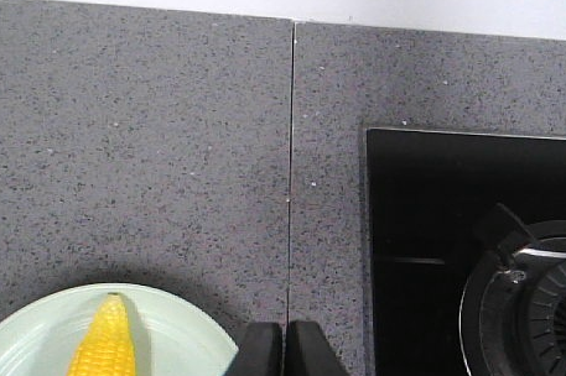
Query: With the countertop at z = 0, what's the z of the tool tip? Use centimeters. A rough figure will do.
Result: 29 cm
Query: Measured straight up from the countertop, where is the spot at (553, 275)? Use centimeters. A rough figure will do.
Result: 3 cm
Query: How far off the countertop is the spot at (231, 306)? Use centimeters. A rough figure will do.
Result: 0 cm
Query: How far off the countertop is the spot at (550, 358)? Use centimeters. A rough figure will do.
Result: 3 cm
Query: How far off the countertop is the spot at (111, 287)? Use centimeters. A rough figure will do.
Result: 2 cm
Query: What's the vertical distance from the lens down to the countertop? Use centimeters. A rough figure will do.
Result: 41 cm
